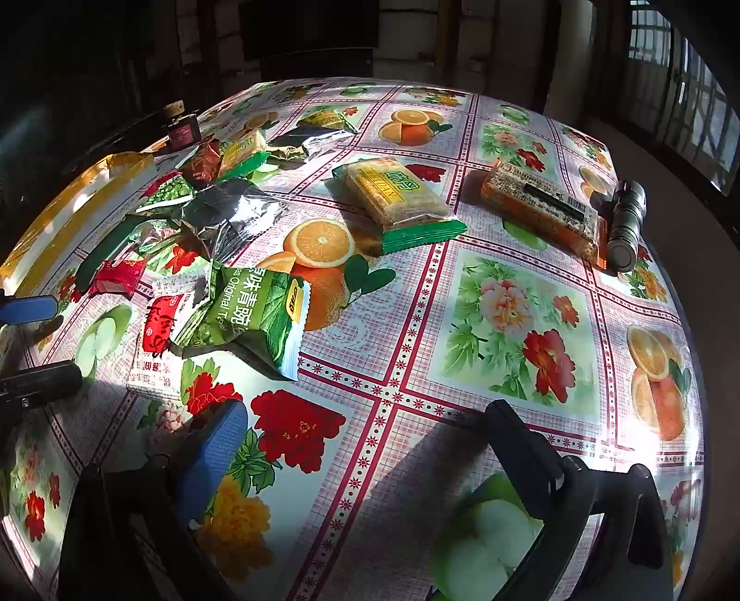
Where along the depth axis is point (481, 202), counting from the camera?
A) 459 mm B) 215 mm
B)
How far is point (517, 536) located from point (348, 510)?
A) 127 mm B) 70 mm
B)
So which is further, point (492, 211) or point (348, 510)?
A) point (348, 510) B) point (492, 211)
B)
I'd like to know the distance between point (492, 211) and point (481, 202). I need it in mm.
14 mm
